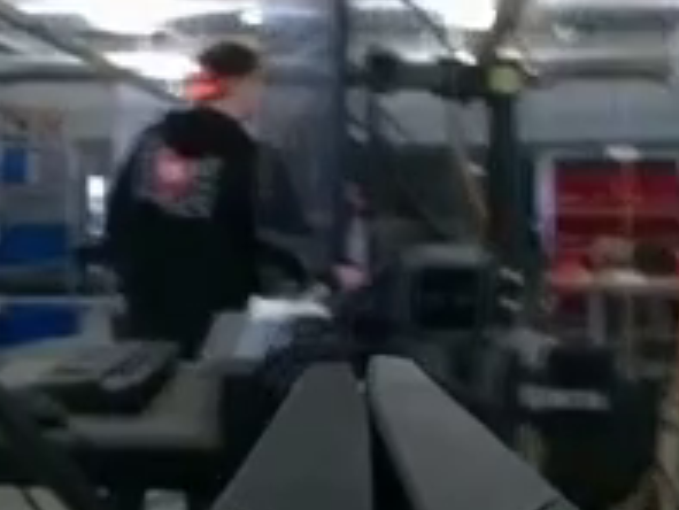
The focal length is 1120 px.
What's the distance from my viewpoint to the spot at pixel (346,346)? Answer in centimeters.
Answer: Depth: 73.2cm.
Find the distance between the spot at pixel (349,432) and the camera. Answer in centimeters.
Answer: Depth: 8.9cm.
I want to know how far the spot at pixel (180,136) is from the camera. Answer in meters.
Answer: Its depth is about 3.041m.
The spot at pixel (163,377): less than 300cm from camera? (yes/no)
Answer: yes
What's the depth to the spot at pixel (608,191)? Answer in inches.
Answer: Close to 208.5in.
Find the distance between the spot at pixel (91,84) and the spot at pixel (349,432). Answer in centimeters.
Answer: I get 516.8cm.
